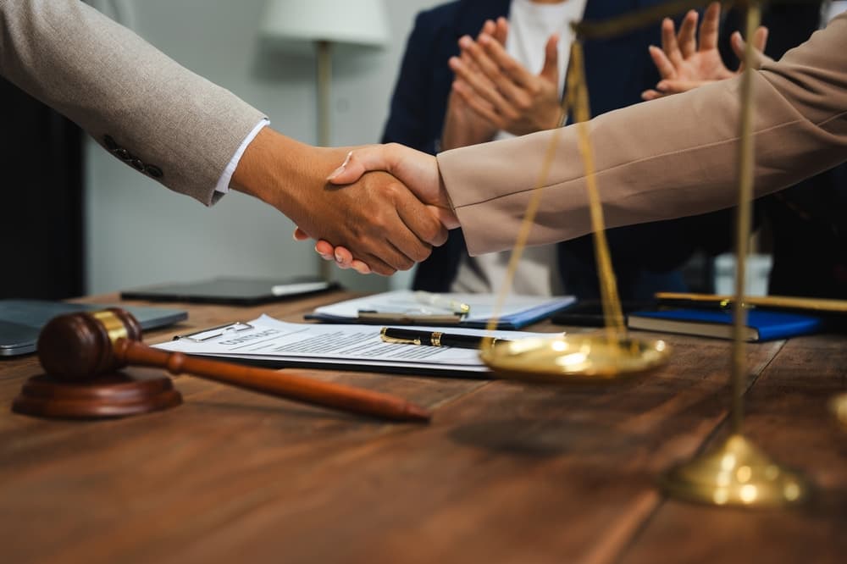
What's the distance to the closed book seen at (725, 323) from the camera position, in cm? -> Roughly 116.2 cm from the viewpoint.
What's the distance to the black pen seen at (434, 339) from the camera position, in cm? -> Roughly 106.0 cm from the viewpoint.
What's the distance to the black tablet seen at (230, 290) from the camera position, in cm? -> Roughly 154.5 cm from the viewpoint.
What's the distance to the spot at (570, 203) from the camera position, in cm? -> Roughly 116.4 cm from the viewpoint.
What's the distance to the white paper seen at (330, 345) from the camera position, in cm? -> Roughly 106.1 cm from the viewpoint.
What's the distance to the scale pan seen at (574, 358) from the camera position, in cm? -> Roughly 77.1 cm from the viewpoint.
